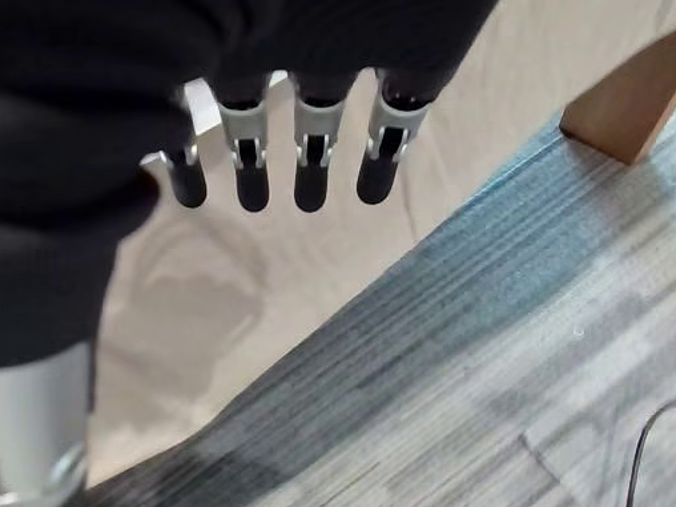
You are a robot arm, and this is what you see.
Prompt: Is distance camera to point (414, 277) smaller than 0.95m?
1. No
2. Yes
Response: 2. Yes

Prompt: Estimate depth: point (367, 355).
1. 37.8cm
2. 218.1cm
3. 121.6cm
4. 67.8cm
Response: 4. 67.8cm

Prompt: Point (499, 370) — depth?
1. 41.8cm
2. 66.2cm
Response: 2. 66.2cm

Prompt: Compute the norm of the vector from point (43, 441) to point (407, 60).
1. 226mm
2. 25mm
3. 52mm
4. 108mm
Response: 4. 108mm

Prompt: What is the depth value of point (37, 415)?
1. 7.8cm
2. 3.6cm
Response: 1. 7.8cm

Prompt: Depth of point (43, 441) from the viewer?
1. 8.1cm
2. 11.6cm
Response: 1. 8.1cm

